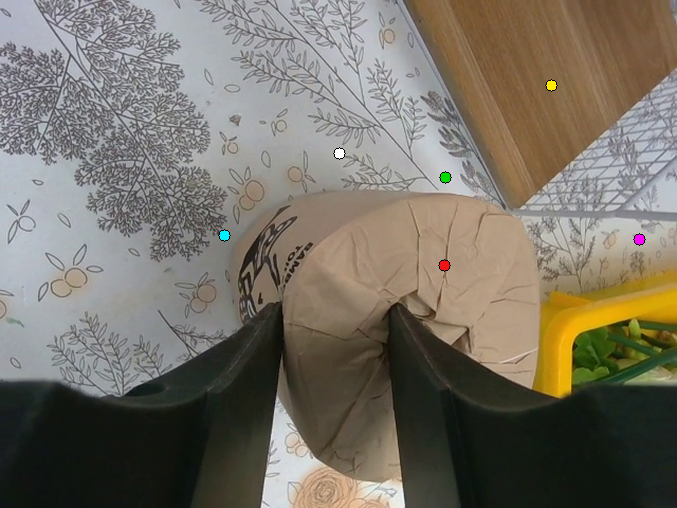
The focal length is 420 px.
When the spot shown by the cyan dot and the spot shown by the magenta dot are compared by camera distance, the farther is the spot shown by the magenta dot.
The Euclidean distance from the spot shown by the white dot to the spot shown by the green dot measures 7.3 cm.
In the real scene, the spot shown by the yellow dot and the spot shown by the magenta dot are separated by 16.2 cm, point to point.
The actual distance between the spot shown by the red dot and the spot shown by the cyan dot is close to 12.5 cm.
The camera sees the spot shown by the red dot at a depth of 14.1 cm.
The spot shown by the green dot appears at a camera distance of 26.2 cm.
